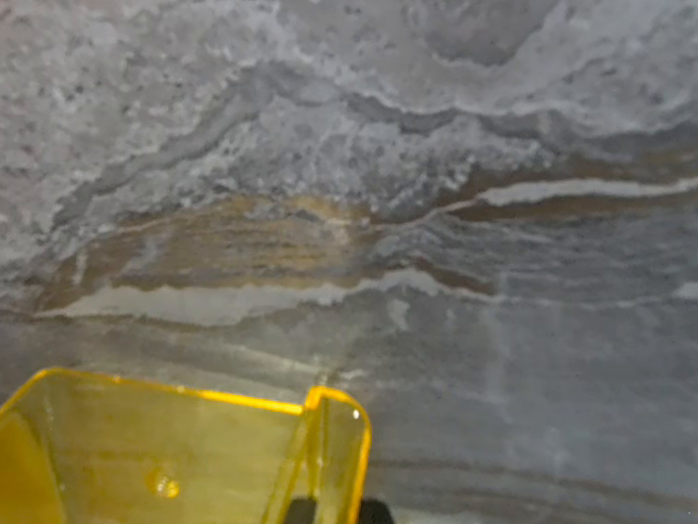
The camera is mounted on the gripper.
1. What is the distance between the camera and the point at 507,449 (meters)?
The camera is 0.10 m from the point at 507,449.
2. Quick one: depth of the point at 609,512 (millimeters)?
Maybe 99 mm.
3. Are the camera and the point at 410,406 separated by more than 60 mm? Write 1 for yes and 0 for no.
1
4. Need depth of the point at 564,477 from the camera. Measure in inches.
The depth is 4 in.
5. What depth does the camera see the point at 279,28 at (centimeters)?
Its depth is about 8 cm.
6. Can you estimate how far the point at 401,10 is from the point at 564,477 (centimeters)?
Best guess: 7 cm.
